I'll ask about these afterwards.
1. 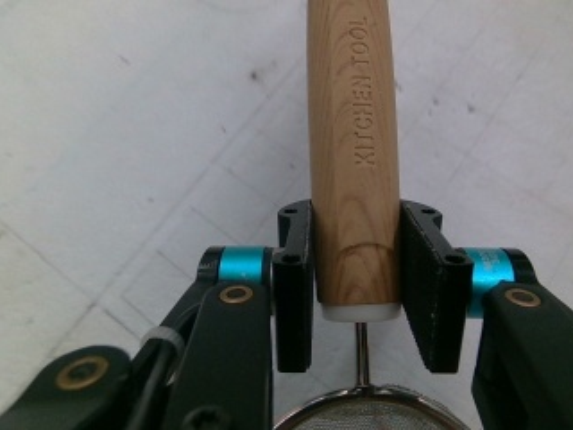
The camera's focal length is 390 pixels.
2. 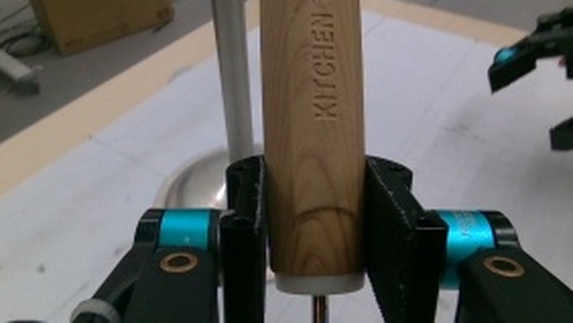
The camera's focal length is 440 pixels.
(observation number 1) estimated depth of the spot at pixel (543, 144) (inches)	5.5
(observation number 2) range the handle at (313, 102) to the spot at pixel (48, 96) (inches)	67.4
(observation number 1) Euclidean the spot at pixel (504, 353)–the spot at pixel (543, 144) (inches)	4.5
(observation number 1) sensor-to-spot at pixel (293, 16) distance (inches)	6.7
